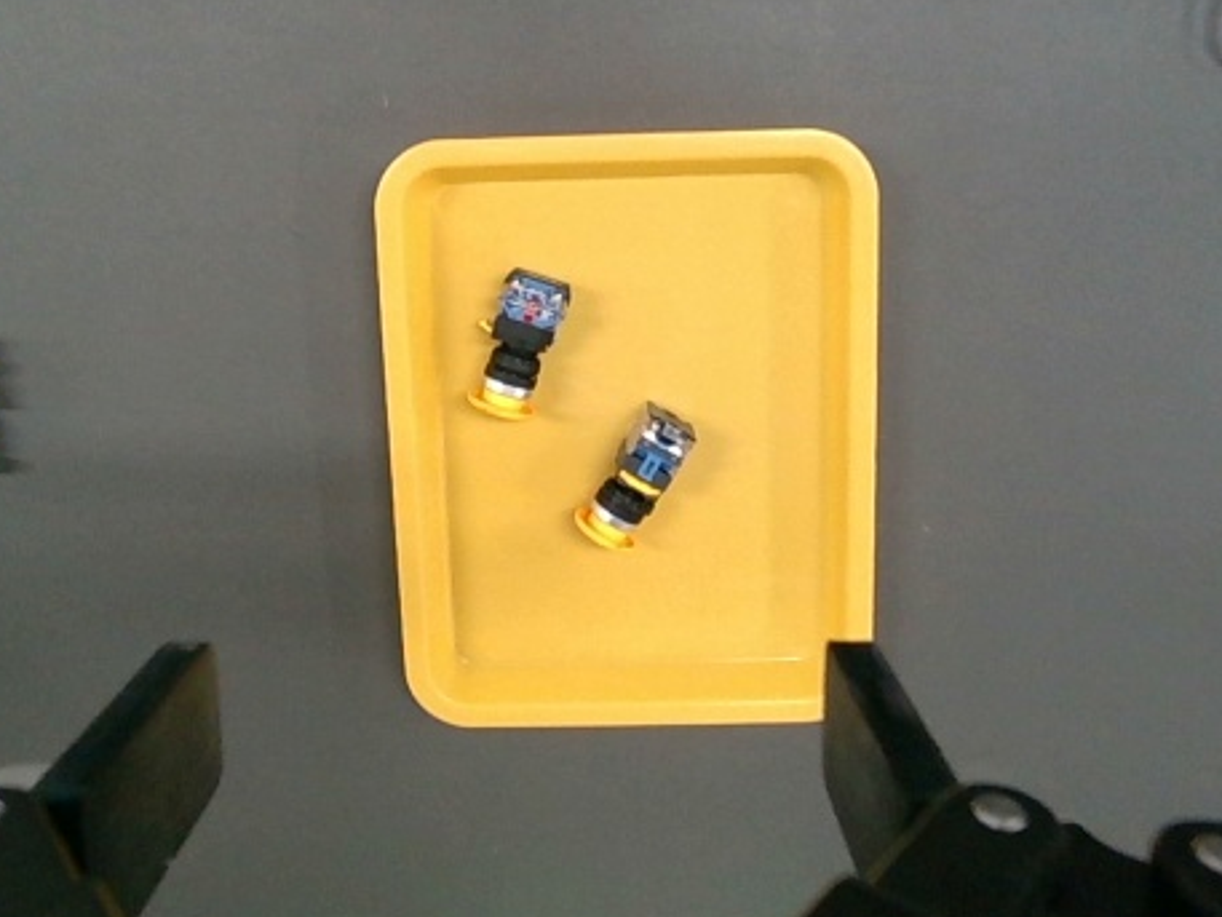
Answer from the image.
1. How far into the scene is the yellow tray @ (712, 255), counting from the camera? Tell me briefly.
The yellow tray @ (712, 255) is at a depth of 22.6 in.
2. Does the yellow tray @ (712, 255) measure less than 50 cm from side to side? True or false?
True.
